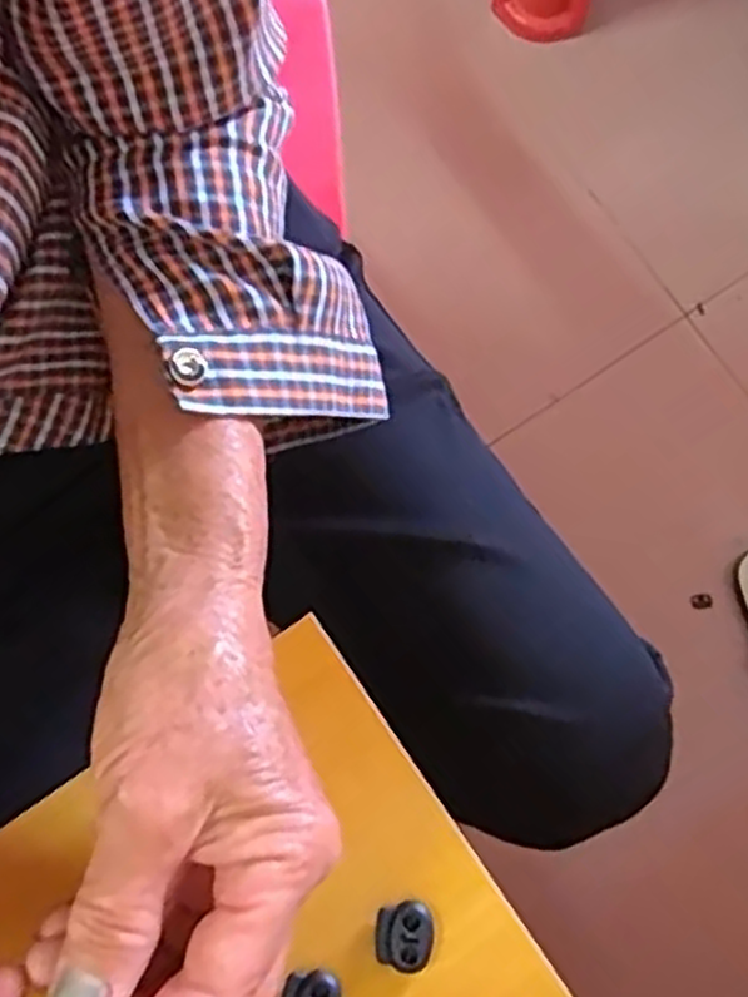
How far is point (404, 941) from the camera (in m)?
0.31
